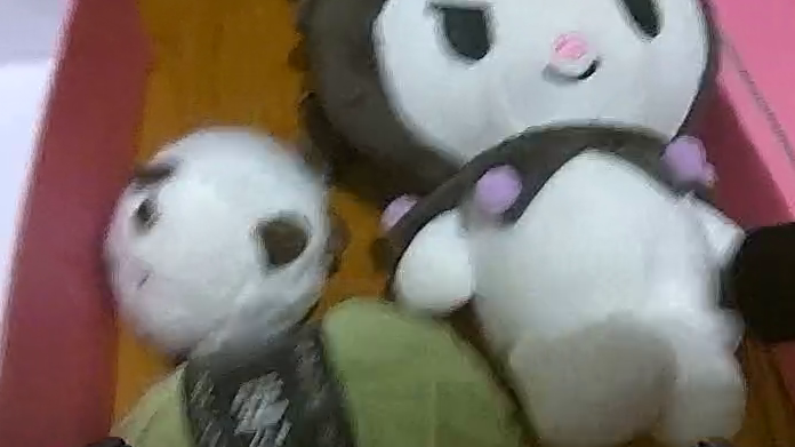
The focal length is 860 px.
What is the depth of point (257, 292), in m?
0.262
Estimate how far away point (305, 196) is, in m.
0.273
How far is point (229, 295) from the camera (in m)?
0.258
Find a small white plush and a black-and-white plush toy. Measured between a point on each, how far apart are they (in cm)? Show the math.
Small white plush: pixel (221, 249), depth ≈ 25.4 cm
Black-and-white plush toy: pixel (506, 64), depth ≈ 26.2 cm
Offset in the image plane ≈ 10.5 cm
Depth offset = 26.2 - 25.4 = 0.8 cm
Straight-line distance = sqrt(offset in the image plane^2 + depth offset^2) = sqrt(10.5^2 + 0.8^2) = 10.5 cm
